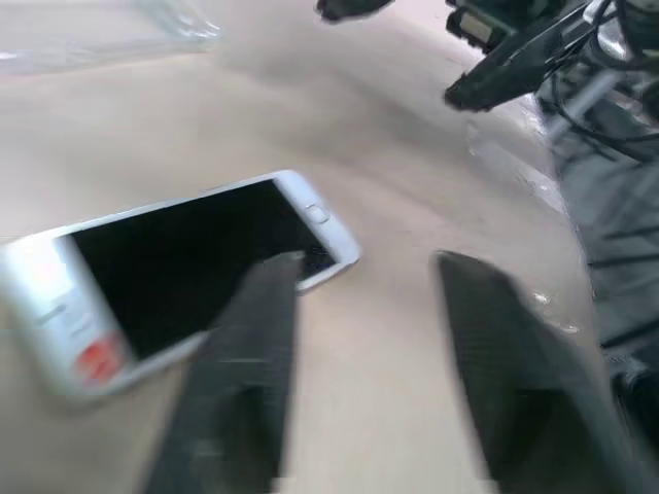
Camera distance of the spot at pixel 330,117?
Approx. 231 mm
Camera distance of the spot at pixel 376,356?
Approx. 150 mm
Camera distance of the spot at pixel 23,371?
Approx. 102 mm
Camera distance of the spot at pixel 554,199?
Approx. 288 mm
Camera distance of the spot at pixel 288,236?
Approx. 166 mm
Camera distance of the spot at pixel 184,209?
Approx. 153 mm
